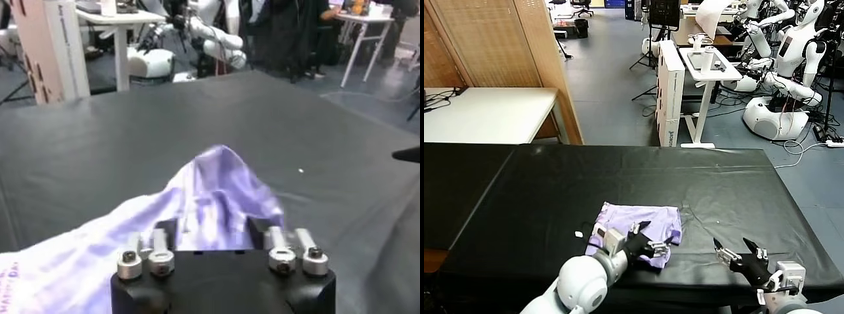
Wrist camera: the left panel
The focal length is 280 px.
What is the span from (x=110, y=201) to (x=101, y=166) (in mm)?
108

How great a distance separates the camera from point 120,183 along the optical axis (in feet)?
1.62

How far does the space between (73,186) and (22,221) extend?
98mm

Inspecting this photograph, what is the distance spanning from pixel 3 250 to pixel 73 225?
0.08 meters

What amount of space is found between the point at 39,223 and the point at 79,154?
206mm

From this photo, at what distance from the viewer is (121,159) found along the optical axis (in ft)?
1.87

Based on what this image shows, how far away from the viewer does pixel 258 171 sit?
0.63 m

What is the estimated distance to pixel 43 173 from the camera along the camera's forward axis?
0.47 metres

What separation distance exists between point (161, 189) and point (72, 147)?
8.77 inches

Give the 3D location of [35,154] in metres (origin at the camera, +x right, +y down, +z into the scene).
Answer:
(-0.331, -0.005, 0.522)

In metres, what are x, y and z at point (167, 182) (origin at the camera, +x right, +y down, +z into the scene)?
(-0.080, 0.047, 0.526)

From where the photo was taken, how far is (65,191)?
44.6 centimetres

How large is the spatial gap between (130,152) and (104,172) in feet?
0.31

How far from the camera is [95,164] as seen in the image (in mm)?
531

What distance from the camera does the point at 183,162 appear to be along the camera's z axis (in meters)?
0.60

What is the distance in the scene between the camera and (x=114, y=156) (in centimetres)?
57.1

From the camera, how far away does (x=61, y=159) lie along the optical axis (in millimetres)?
525

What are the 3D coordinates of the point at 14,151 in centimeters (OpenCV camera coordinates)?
(-36.6, -1.0, 51.4)
